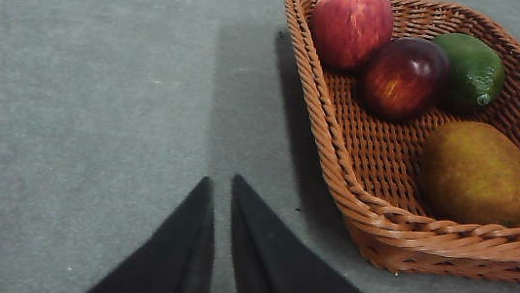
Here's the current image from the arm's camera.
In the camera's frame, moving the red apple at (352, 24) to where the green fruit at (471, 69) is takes 3.3in to the right, 1.5in down and 0.9in back.
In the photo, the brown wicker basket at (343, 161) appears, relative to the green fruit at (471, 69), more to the left.
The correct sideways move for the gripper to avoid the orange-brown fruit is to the left.
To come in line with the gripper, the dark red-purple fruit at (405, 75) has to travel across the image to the left.
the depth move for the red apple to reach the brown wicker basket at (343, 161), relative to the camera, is closer
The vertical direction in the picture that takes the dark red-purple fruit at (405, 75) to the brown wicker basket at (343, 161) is down.
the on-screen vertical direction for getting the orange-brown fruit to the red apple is up
